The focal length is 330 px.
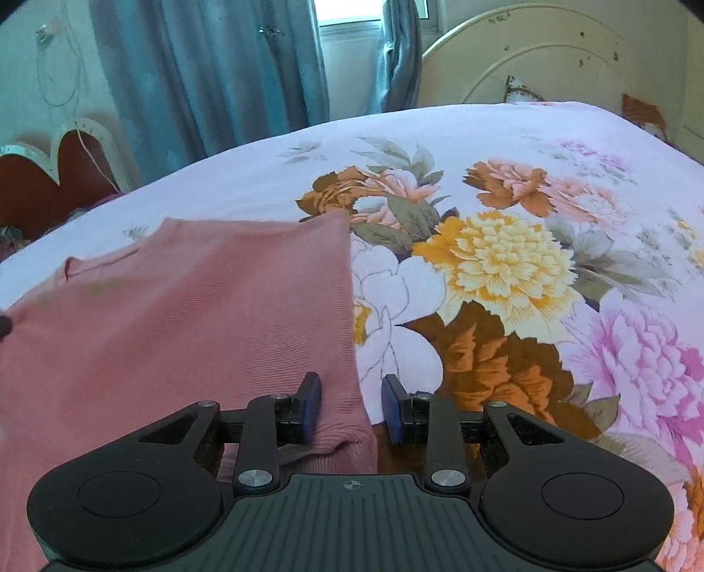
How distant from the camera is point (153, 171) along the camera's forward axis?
3.442 feet

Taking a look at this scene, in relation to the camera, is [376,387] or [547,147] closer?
[376,387]

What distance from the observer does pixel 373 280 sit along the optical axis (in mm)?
194

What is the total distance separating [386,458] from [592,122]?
23.51 inches

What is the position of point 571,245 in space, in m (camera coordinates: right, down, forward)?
(0.155, -0.042, 0.191)

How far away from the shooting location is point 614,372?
126 millimetres

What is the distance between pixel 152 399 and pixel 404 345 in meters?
0.139

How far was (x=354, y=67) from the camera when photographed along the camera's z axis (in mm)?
967

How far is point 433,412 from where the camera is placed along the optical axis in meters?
0.088

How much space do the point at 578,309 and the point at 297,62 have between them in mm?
1116

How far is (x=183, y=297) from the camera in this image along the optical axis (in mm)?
206

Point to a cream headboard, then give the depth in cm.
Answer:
(549,57), 87.4 cm

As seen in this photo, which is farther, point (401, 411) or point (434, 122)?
point (434, 122)

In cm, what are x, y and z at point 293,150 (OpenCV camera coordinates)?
(-7.1, -18.7, 36.1)

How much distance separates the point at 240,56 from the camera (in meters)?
0.831

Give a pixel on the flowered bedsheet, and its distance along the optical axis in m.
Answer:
(505, 263), 0.189 m

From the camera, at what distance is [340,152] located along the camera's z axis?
337 mm

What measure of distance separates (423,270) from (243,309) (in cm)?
11.1

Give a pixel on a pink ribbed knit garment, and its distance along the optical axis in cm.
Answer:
(198, 308), 19.6 cm

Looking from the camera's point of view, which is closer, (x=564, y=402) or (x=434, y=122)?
(x=564, y=402)
